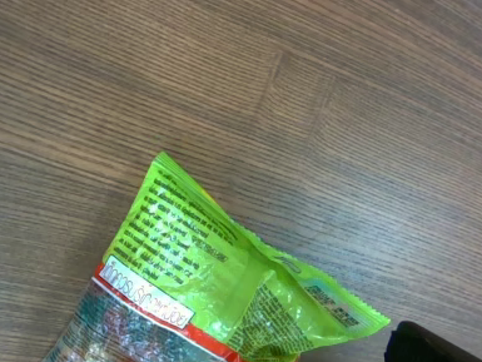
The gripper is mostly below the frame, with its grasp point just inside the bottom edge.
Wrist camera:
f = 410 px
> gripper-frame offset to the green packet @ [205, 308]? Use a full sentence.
In the gripper frame, the offset from the fingertips to the green packet @ [205, 308] is 9 mm to the right, 56 mm down and 78 mm forward.
